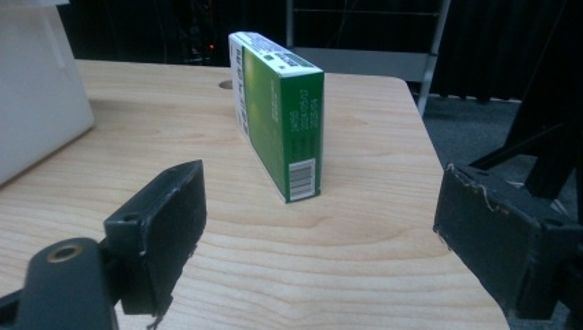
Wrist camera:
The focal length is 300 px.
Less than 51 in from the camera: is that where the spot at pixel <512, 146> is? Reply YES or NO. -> YES
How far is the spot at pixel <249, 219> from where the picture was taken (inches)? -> 8 in
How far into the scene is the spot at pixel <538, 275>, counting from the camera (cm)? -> 6 cm
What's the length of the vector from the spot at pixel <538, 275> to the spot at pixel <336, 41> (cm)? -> 167 cm
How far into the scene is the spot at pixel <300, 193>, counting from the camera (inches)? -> 8 in
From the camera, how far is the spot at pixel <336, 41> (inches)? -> 62 in
